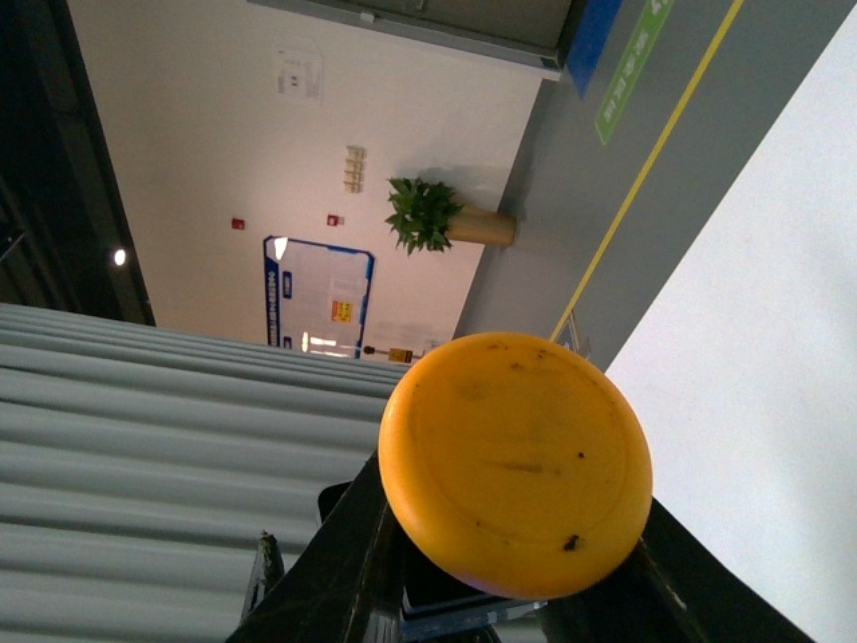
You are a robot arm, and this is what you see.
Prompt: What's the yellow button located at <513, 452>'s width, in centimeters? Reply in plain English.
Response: The width of the yellow button located at <513, 452> is 3.5 cm.

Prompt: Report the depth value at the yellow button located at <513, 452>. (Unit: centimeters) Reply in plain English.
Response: From the lens, the yellow button located at <513, 452> is about 6.7 cm away.

